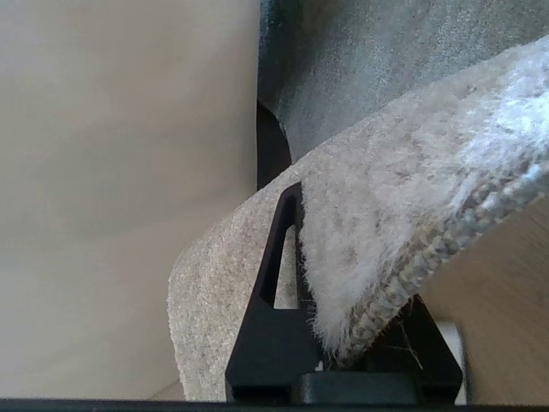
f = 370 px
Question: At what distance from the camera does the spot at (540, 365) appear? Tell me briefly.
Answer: It's about 0.322 metres away.

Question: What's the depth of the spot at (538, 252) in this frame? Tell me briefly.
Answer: I'd say 0.279 metres.

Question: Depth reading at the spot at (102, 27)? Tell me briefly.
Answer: 0.199 metres from the camera.

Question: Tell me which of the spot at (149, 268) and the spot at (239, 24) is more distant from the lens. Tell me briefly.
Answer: The spot at (149, 268) is further.

